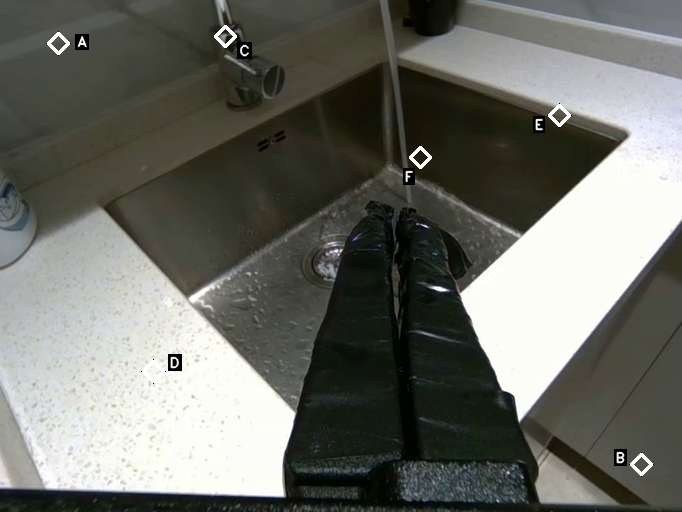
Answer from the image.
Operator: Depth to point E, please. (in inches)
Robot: approximately 23.5 in
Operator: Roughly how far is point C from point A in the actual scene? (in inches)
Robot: approximately 7.7 in
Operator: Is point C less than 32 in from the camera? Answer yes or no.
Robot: yes
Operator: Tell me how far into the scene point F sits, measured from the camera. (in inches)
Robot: approximately 32.5 in
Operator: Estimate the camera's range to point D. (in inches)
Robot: approximately 14.3 in
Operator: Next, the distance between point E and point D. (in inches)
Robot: approximately 22.1 in
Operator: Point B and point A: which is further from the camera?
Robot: point B
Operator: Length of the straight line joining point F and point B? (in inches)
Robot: approximately 28.1 in
